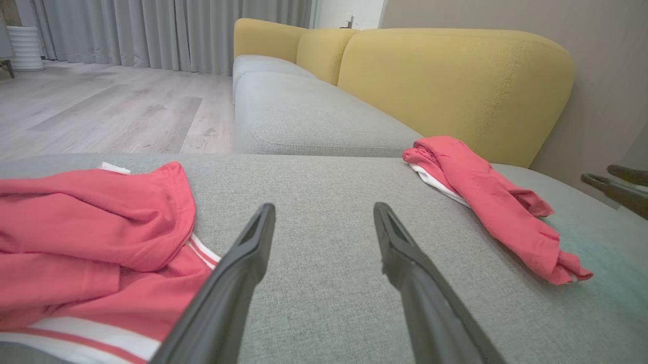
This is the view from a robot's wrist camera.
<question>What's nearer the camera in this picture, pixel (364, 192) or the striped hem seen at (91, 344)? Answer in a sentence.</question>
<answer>Between pixel (364, 192) and the striped hem seen at (91, 344), the lens is nearest to the striped hem seen at (91, 344).</answer>
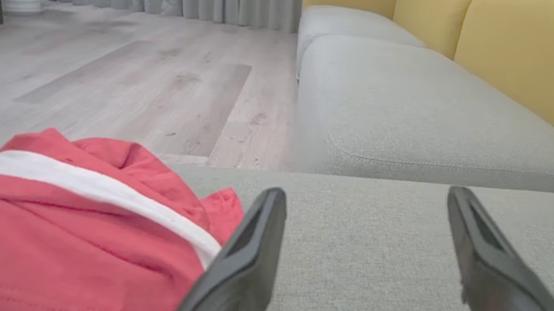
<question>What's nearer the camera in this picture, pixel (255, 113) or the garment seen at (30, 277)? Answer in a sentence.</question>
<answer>Between pixel (255, 113) and the garment seen at (30, 277), the lens is nearest to the garment seen at (30, 277).</answer>
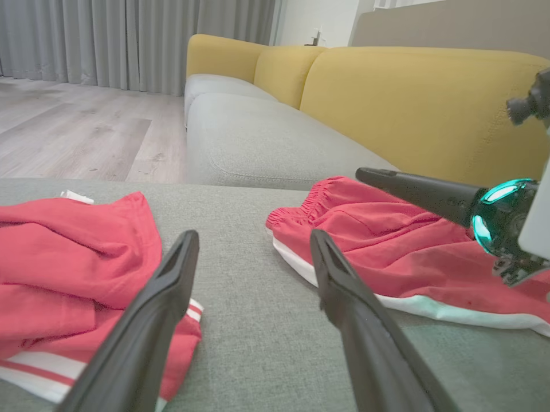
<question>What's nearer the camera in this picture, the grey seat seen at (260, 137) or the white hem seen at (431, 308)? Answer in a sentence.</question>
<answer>Between the grey seat seen at (260, 137) and the white hem seen at (431, 308), the lens is nearest to the white hem.</answer>
